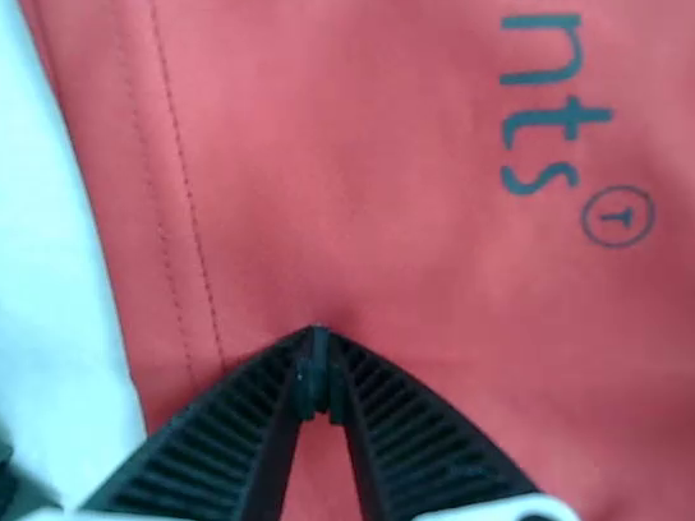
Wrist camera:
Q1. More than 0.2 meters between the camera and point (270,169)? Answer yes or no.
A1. No.

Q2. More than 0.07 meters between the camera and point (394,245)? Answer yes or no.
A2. Yes.

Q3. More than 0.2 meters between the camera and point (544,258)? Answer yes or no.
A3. No.

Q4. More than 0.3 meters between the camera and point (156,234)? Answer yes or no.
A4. No.

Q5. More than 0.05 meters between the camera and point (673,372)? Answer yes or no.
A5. Yes.

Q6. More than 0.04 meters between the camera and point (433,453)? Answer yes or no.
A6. Yes.

